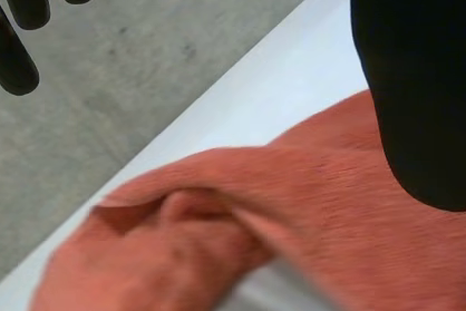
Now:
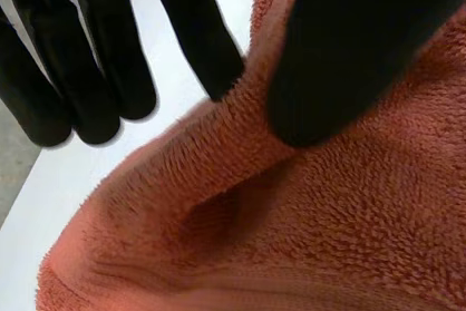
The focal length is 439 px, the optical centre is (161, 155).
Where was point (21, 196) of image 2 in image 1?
[71, 219]
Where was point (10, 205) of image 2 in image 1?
[63, 222]
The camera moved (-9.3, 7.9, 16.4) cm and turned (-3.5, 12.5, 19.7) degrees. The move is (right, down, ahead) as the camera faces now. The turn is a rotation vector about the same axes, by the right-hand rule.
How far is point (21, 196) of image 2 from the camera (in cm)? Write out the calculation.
In image 1: (71, 219)
Lens distortion: small
Without the rotation = (71, 219) rotated by (3.5, -12.5, -19.7) degrees = (-7, 240)
Disparity in y = 240 − 196 = 44 px
Pixels from centre = 240 − 155 = 85 px
Depth = (focal length × move down − pixels from centre × move ahead) ÷ disparity = (439 × 7.9 − 85 × 16.4) ÷ 44 = (3468.1 − 1394) ÷ 44 = 2074.1 ÷ 44 = 47.1 cm
